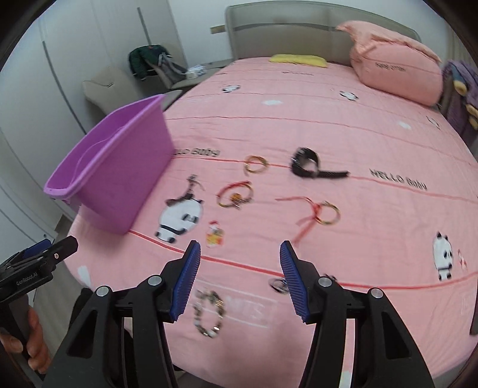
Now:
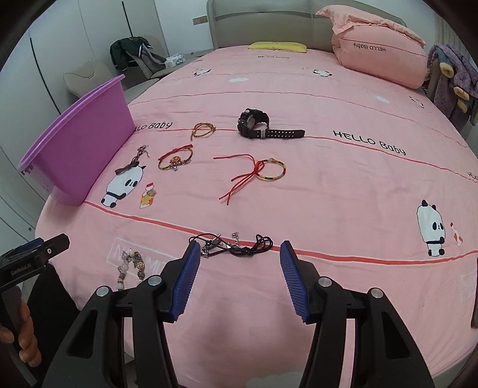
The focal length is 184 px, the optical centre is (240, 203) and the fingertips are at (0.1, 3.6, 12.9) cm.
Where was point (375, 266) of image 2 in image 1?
[402, 292]
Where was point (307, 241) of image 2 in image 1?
[358, 276]
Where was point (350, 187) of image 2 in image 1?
[386, 227]
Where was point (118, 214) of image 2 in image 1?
[182, 251]
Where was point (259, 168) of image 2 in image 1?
[317, 211]
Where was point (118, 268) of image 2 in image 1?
[193, 306]
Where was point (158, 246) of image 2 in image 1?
[238, 286]
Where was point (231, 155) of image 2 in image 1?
[290, 196]
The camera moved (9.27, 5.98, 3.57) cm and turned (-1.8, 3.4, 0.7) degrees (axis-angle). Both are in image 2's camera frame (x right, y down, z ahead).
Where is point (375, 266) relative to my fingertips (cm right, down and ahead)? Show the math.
In image 1: (402, 292)
Lens distortion: too large to triangulate
Depth ≈ 17.2 cm
Right of the camera ≈ 16.8 cm
Down from the camera ≈ 7.9 cm
From the fingertips = (right, down, depth) - fingertips = (16.8, 7.9, 17.2) - (0.1, 3.6, 12.9) = (16.7, 4.3, 4.3) cm
Between the fingers? no
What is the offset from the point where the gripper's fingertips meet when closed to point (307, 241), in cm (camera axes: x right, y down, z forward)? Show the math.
In image 1: (358, 276)
Lens distortion: too large to triangulate
Depth ≈ 20.7 cm
Right of the camera ≈ 8.1 cm
Down from the camera ≈ 4.6 cm
From the fingertips = (right, down, depth) - fingertips = (8.1, 4.6, 20.7) - (0.1, 3.6, 12.9) = (8.0, 1.0, 7.8) cm
Between the fingers? no
